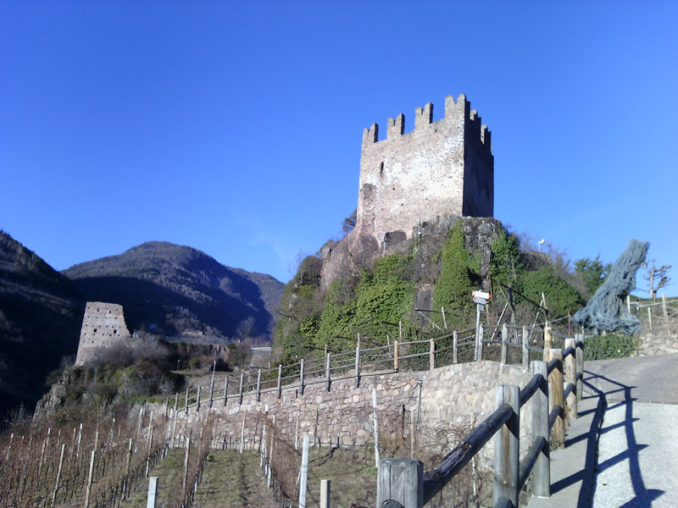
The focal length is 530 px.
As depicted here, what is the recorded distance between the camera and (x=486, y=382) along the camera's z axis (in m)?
12.0

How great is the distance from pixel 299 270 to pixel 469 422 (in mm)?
20587

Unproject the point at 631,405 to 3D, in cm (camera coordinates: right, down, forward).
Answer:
(383, 199, 695)

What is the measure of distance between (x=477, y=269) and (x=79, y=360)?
3155 cm

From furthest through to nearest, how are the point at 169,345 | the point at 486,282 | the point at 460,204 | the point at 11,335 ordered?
the point at 11,335 > the point at 169,345 > the point at 460,204 > the point at 486,282

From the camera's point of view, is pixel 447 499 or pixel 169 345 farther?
pixel 169 345

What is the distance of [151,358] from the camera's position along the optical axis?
37.2 m

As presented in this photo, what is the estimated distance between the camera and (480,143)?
28.6 m

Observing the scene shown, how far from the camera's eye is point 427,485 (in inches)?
83.0

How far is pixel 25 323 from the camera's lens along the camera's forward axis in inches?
2290

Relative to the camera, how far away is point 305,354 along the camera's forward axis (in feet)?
82.8

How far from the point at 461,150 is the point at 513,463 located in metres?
24.7

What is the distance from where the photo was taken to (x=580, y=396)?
309 inches

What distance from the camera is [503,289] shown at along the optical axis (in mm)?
21406

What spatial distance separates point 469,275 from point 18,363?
4553 cm

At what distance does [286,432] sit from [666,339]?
11966 millimetres

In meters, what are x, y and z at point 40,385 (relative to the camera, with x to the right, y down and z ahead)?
(-26.02, 11.48, 46.28)

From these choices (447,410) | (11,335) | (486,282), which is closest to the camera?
(447,410)

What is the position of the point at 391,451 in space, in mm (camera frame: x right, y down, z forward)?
(1254, 4761, 12781)

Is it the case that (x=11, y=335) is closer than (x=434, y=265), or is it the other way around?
(x=434, y=265)

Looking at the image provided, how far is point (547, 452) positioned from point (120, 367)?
37278 millimetres

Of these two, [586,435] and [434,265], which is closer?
[586,435]

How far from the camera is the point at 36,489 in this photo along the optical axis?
56.3 feet
